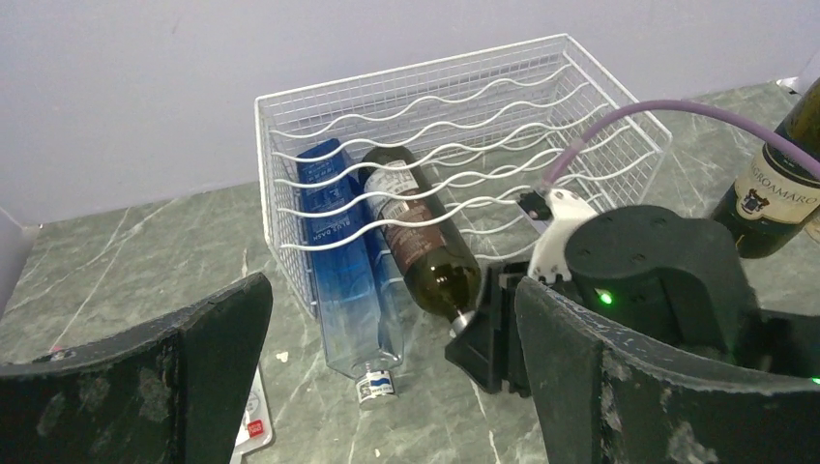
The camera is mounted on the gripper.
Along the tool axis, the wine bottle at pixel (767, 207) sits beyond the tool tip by 19.8cm.
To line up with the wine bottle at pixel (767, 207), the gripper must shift right.
